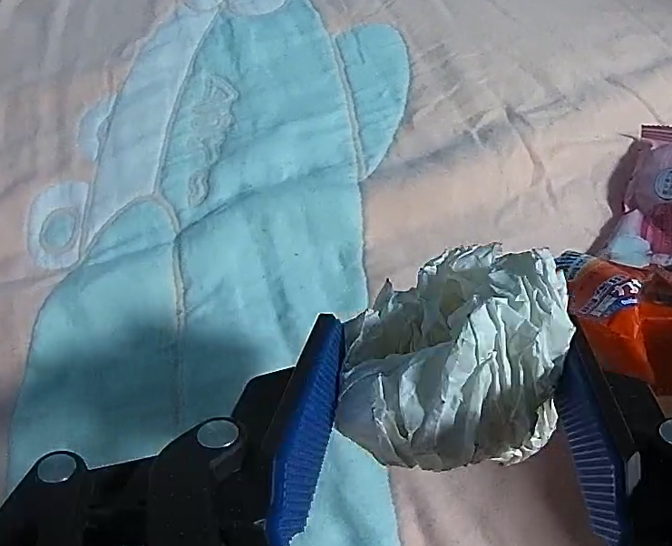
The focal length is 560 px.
Give me the depth of the point at (270, 18).
A) 1.66 metres
B) 0.76 metres
C) 0.35 metres
D) 0.16 metres

C

Give me the depth of the point at (142, 171).
A) 0.16 metres
B) 0.55 metres
C) 0.29 metres

C

Give me the depth of the point at (478, 167).
A) 0.98 metres
B) 0.52 metres
C) 0.15 metres
D) 0.28 metres

D

Give me the depth of the point at (517, 127).
A) 0.29 metres
B) 0.14 metres

A

Give me the depth of the point at (394, 210).
A) 0.27 metres
B) 1.34 metres
C) 0.46 metres
D) 0.79 metres

A

